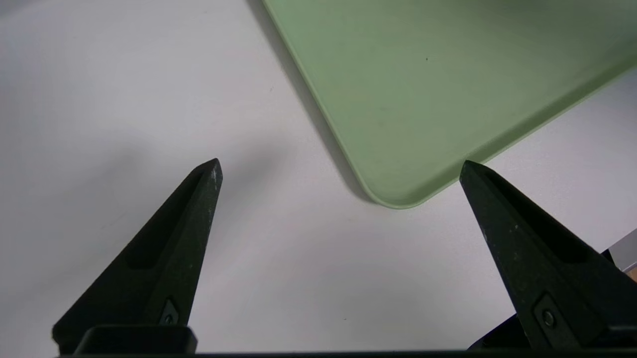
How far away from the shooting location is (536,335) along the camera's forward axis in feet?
0.280

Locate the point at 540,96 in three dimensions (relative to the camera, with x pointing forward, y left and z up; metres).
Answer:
(0.252, -0.177, 0.068)

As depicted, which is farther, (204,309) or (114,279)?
(204,309)

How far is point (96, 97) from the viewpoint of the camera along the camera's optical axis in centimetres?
19.5

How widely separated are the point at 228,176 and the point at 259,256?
6.0cm

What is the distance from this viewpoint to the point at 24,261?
19.7cm

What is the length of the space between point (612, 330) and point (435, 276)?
19.9 centimetres

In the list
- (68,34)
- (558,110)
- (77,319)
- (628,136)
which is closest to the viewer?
(77,319)

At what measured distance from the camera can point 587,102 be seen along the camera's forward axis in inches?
10.42

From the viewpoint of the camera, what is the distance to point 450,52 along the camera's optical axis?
0.234m

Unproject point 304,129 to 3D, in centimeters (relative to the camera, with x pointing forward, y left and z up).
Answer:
(22.2, 0.9, 3.6)

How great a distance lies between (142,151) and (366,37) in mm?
167

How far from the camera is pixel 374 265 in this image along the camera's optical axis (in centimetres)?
24.3

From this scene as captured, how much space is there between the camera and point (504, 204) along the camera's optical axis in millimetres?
97

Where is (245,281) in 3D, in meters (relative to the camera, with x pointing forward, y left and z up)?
(0.225, 0.051, -0.071)

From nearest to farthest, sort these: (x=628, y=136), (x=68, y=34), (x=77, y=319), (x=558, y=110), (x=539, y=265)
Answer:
(x=77, y=319) → (x=539, y=265) → (x=68, y=34) → (x=558, y=110) → (x=628, y=136)

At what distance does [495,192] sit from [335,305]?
0.171 meters

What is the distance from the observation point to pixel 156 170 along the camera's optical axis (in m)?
0.206

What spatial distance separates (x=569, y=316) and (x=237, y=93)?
19.7 centimetres

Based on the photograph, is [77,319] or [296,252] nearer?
[77,319]

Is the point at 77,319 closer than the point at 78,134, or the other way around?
the point at 77,319

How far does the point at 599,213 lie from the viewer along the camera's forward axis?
280 mm

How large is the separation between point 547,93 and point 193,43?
0.879ft
